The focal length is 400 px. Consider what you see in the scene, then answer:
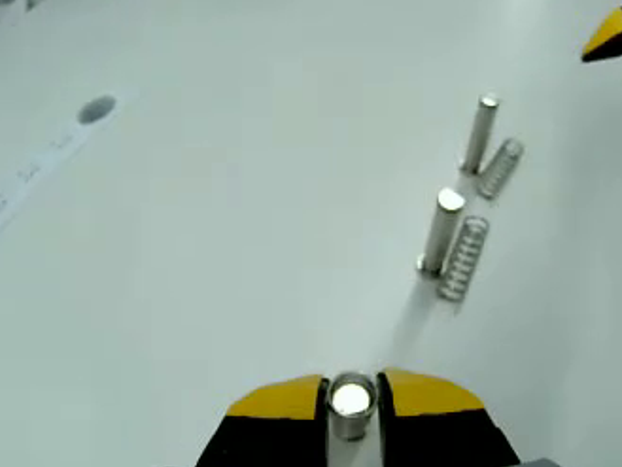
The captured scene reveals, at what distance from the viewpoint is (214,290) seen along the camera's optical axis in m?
0.213

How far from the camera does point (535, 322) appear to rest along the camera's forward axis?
184mm

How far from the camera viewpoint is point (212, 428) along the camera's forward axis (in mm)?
170

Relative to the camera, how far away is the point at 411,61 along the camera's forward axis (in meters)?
0.330

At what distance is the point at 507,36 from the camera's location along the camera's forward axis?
1.163 feet

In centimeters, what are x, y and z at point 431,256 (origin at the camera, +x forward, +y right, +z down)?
(19.3, 6.0, 1.2)

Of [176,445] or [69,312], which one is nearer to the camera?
[176,445]

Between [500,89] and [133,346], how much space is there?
330 millimetres

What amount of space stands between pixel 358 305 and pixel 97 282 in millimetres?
154

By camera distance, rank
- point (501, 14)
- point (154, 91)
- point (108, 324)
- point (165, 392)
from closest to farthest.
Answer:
point (165, 392), point (108, 324), point (154, 91), point (501, 14)

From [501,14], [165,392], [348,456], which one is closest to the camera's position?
[348,456]

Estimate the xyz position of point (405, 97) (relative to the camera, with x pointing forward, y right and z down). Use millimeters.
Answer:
(298, 74, -107)

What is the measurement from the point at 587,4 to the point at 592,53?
40.8 cm

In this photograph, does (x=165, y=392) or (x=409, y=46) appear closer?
(x=165, y=392)

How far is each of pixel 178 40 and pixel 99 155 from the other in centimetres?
18.5

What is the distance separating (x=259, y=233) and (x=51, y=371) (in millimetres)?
152

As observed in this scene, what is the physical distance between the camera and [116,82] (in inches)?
13.83

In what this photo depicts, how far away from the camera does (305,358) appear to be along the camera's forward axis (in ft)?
0.615

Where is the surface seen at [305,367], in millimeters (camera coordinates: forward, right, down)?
(184, -3, 64)

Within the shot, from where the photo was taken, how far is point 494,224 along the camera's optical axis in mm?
222

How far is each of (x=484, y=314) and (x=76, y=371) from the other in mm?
221

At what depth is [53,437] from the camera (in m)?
0.163

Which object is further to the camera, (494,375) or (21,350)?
(21,350)
